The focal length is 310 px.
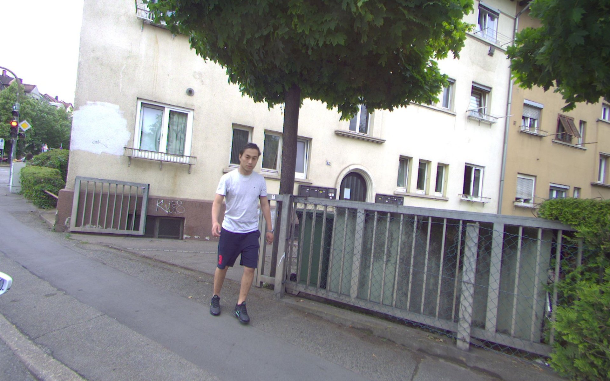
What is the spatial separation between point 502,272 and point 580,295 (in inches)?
21.4

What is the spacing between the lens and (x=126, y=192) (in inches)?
275

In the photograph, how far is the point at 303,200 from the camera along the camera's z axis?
148 inches

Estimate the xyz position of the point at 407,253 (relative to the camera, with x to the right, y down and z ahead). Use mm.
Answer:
(1076, 557, 3321)

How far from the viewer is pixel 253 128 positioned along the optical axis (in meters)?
8.23

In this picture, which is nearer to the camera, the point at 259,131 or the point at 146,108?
the point at 146,108

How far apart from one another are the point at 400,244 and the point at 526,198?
1174 cm

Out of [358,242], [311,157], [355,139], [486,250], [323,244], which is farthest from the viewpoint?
[355,139]

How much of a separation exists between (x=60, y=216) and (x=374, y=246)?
648 centimetres

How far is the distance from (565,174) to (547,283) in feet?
48.3

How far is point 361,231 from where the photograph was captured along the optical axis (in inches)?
134

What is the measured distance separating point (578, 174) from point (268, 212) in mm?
16879

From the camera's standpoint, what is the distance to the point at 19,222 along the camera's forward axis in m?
6.70

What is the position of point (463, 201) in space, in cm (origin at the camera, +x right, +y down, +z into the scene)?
(579, 9, 1155)

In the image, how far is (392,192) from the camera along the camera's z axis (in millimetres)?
10149

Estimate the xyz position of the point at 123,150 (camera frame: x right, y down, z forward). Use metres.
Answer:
(-4.04, -1.03, 6.93)

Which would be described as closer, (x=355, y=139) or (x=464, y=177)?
(x=355, y=139)

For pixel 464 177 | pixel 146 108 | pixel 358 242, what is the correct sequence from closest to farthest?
pixel 358 242 → pixel 146 108 → pixel 464 177

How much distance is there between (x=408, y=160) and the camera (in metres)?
10.7

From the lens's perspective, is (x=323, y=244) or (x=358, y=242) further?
(x=323, y=244)

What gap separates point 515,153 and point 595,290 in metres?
12.3

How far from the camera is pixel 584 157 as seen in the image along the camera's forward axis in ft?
47.2

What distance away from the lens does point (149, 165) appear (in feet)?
23.5
